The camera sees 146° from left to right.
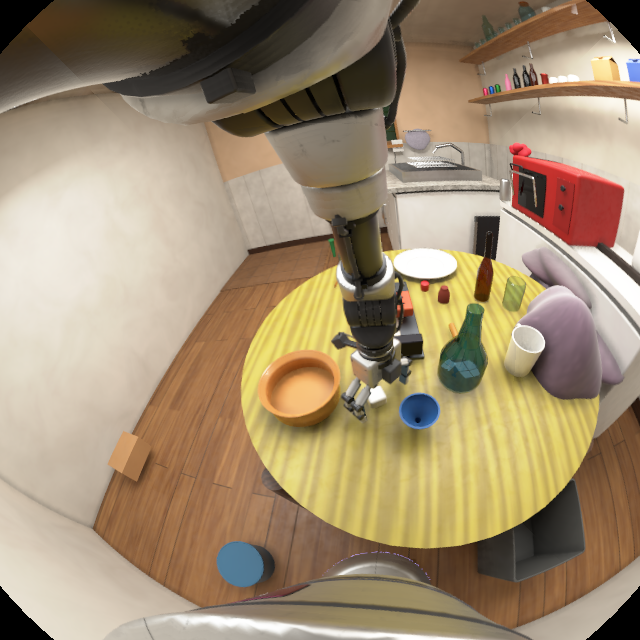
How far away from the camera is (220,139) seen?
8.445 feet

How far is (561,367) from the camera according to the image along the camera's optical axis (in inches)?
14.62

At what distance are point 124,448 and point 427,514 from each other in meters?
1.718

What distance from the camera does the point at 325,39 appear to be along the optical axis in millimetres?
31

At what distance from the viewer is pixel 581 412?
324 mm

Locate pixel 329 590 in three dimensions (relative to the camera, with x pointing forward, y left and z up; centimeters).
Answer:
(12.7, -0.8, -23.6)

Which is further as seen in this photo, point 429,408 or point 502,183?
point 502,183

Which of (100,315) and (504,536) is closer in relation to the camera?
(504,536)

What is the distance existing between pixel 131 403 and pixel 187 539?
3.810ft

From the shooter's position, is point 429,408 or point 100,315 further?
point 100,315

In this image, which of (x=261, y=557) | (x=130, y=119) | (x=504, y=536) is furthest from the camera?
(x=130, y=119)

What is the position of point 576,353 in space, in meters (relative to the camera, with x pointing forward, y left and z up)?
(0.338, -0.561, -0.073)

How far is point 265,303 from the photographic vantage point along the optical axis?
2.443m

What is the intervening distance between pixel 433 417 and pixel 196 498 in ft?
4.490

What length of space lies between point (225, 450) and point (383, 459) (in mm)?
1200

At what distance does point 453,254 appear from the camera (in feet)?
3.154

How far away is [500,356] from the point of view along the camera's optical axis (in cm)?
52.7

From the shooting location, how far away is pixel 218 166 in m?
2.834

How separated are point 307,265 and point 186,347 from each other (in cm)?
161.5

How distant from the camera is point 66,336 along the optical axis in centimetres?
103.9

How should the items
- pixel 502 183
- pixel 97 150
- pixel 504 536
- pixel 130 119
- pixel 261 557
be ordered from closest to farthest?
pixel 504 536 → pixel 261 557 → pixel 502 183 → pixel 97 150 → pixel 130 119

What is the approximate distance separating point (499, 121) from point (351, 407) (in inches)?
133.50

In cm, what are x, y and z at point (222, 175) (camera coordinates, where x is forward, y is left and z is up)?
(292.2, 136.3, 202.0)
